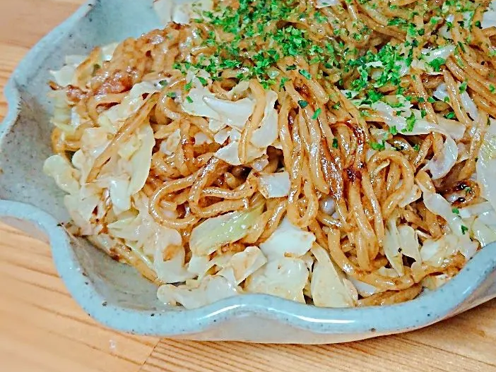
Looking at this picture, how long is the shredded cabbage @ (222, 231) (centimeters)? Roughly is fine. 3 cm
